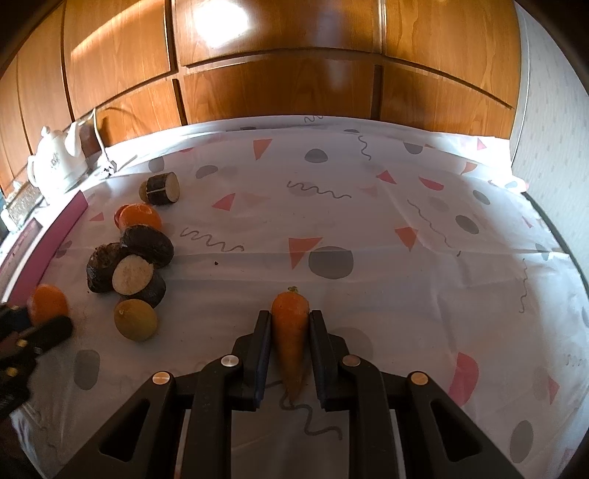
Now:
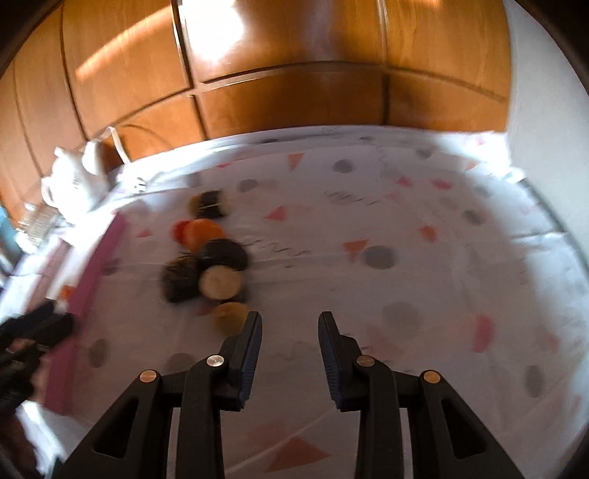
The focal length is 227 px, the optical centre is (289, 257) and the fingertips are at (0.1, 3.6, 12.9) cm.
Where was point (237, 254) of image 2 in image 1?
[154, 243]
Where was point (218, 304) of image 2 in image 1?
[123, 300]
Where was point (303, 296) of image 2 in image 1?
[222, 301]
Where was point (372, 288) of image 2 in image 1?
[312, 302]
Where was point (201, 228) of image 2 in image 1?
[132, 213]
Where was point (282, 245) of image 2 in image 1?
[218, 238]
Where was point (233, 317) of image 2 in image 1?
[130, 317]
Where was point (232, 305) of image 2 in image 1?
[133, 303]
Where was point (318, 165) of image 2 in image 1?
[288, 152]
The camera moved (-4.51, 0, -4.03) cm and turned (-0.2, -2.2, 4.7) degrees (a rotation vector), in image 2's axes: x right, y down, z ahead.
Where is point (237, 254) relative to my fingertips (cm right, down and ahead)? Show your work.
Same point in image 1: (154, 243)
Lens distortion: too large to triangulate
Estimated depth ≈ 18.3 cm
Right of the camera = (x − centre x) × depth / focal length = (237 − 289) × 18.3 / 227 = -4.2 cm
Down from the camera = (y − centre y) × depth / focal length = (254 − 257) × 18.3 / 227 = -0.2 cm
Offset = (right, down, depth) − fingertips = (-4.2, -0.2, 18.3) − (0.1, 3.6, 12.9) = (-4.3, -3.8, 5.4) cm
Between the fingers? no
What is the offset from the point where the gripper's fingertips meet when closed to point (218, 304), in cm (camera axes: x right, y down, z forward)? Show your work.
Same point in image 1: (123, 300)
Lens distortion: too large to triangulate
Estimated depth ≈ 16.1 cm
Right of the camera ≈ -5.3 cm
Down from the camera ≈ 3.5 cm
Offset = (right, down, depth) − fingertips = (-5.3, 3.5, 16.1) − (0.1, 3.6, 12.9) = (-5.4, -0.1, 3.2) cm
Between the fingers? no
